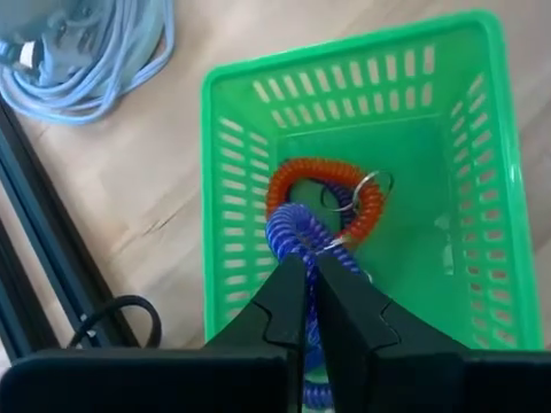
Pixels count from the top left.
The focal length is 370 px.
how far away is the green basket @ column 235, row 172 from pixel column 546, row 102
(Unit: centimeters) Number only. 14.2
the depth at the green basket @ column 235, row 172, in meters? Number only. 0.170
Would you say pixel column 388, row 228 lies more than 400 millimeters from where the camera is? No
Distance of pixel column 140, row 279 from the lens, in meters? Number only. 0.227
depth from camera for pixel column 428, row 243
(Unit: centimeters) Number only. 17.3
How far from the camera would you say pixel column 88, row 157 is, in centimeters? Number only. 25.0
